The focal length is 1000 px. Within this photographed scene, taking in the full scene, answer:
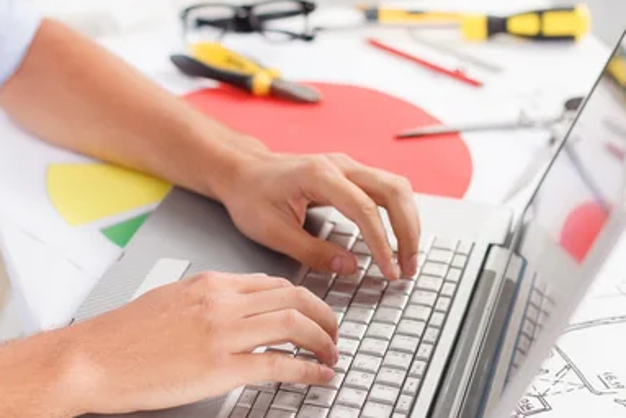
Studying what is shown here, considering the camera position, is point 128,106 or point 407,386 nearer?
point 407,386

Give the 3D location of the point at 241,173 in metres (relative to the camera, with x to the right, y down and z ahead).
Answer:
(-0.06, -0.03, 0.84)

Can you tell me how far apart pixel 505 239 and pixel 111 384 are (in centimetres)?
35

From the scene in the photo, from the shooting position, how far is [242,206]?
2.70ft

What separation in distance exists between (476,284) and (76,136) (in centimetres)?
41

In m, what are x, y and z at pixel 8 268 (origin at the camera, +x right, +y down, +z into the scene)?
(-0.25, 0.05, 0.81)

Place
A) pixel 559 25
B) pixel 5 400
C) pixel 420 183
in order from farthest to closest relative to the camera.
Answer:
pixel 559 25, pixel 420 183, pixel 5 400

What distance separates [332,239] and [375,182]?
0.06 metres

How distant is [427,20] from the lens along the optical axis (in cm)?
118

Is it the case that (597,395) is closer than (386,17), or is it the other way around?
(597,395)

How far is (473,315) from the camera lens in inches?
28.0

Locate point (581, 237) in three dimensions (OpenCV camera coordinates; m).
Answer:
(0.14, 0.01, 0.52)

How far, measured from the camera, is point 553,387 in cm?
70

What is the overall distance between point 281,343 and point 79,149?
14.8 inches

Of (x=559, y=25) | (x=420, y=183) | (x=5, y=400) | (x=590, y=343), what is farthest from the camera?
(x=559, y=25)

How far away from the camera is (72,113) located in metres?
0.93

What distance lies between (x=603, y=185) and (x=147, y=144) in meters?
0.47

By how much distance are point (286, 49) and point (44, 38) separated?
296 mm

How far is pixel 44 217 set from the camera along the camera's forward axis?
846mm

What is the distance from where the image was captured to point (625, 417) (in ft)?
2.21

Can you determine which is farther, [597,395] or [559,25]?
[559,25]

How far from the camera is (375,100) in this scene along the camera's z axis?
104 cm

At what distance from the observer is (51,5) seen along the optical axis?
1414 millimetres
